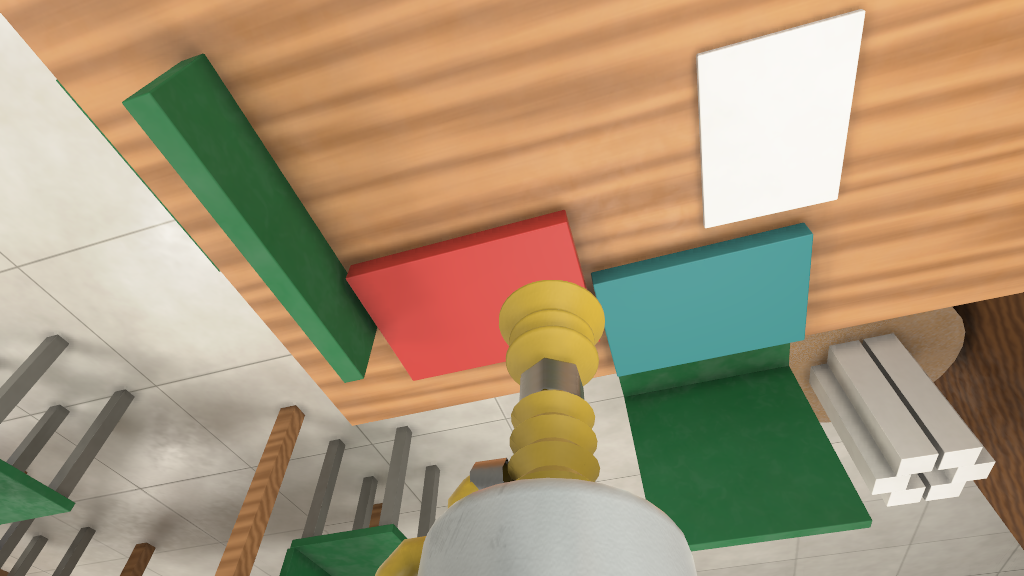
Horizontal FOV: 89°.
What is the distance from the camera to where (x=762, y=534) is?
1.017 meters

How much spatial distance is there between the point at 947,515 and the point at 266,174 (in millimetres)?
3558

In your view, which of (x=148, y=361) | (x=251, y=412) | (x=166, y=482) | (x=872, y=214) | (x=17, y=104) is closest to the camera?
(x=872, y=214)

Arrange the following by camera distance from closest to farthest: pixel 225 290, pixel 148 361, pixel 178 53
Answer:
pixel 178 53, pixel 225 290, pixel 148 361

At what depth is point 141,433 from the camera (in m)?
2.189

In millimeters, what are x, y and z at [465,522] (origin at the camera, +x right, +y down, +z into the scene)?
(-6, 30, 68)

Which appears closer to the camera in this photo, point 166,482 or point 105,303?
point 105,303

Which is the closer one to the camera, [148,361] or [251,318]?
[251,318]

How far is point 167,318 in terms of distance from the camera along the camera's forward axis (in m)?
1.765

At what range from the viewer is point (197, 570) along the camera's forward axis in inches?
121.13

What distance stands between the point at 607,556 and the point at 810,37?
615 mm

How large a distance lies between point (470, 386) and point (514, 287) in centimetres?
25.6

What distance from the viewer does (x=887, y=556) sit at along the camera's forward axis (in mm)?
3046

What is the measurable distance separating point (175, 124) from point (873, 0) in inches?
26.35

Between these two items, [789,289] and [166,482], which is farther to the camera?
[166,482]

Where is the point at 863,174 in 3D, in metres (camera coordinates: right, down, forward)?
(0.424, -0.137, 0.635)

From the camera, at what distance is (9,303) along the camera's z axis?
1715 mm

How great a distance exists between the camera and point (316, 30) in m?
0.525

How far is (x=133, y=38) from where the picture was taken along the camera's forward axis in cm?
52.8

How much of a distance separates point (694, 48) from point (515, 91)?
0.617ft

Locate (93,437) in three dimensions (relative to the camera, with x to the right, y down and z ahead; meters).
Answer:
(-1.464, 0.523, 1.843)

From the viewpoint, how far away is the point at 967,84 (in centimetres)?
56.6

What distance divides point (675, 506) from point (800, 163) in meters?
0.776
